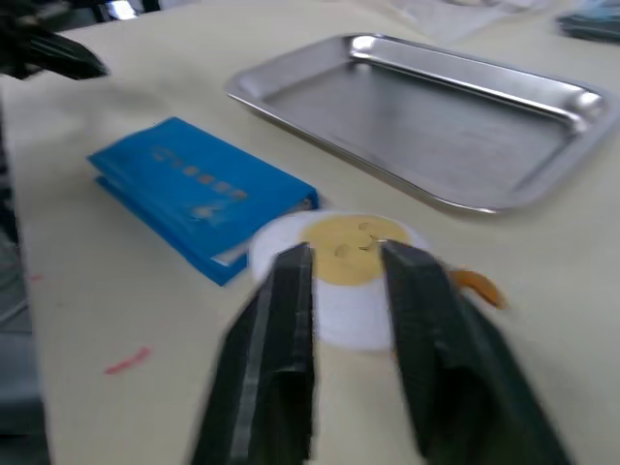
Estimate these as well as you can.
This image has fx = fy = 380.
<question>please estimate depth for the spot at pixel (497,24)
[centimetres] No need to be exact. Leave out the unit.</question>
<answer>49</answer>
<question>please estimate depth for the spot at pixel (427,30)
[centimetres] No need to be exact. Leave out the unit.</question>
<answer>48</answer>
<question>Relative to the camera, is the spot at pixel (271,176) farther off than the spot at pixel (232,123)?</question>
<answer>No.</answer>
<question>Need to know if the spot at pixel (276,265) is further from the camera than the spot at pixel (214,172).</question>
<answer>No.</answer>
